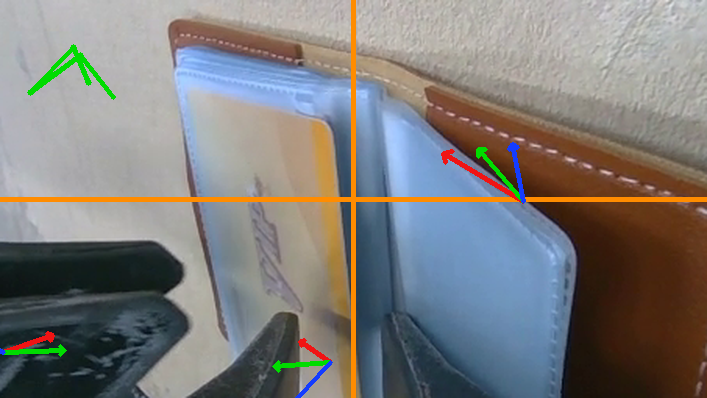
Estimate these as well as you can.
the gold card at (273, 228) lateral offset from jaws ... Left 16 mm
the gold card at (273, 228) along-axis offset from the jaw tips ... 23 mm
